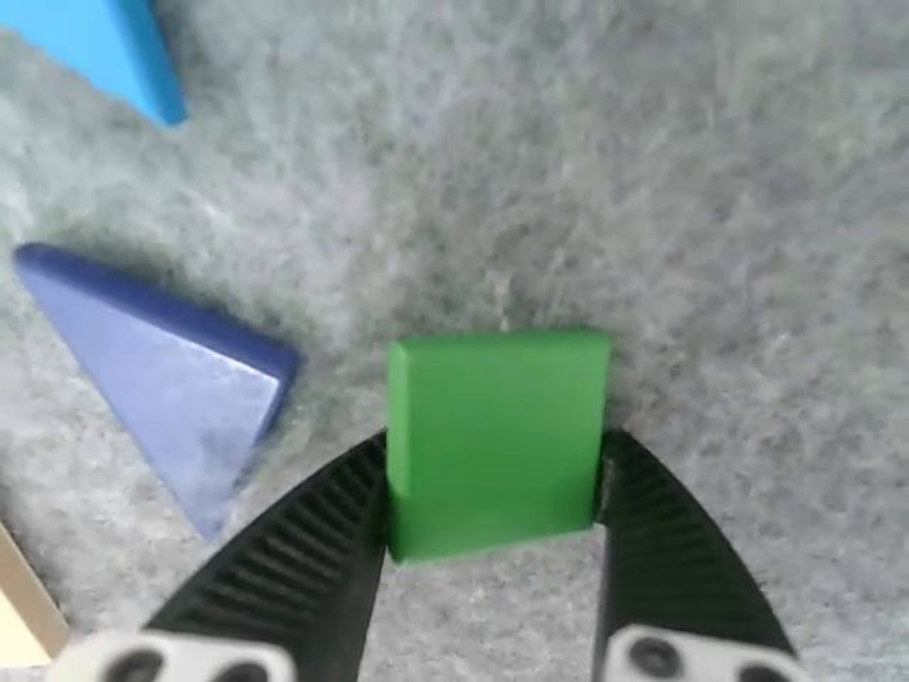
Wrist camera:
If the robot pushed the dark blue triangle seen at (191,380) sideways toward the green square, would it push to the left or right, as seen by the camera? Return JSON. Answer: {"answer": "right"}
Copying the photo's arrangement of the green square and the light blue triangle seen at (105,39) onto a shelf, which side would the green square occupy, right or left? Return JSON. Answer: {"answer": "right"}
Hit the light blue triangle seen at (105,39) sideways toward the farthest side edge of the frame. Which way is that, left or right? Return JSON. Answer: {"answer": "right"}
